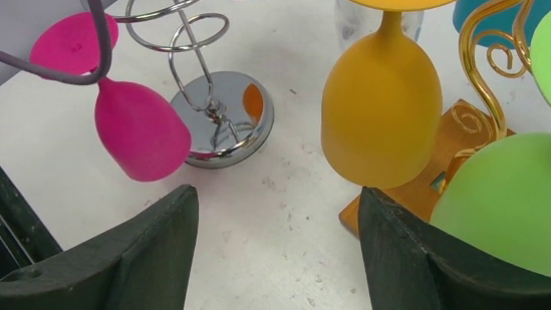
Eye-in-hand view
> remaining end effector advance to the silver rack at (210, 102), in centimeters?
31.8
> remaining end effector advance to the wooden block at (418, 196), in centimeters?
17.3
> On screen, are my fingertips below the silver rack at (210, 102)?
Yes
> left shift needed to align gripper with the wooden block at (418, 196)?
No
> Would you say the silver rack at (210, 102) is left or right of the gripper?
left
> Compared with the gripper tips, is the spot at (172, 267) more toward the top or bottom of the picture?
Bottom
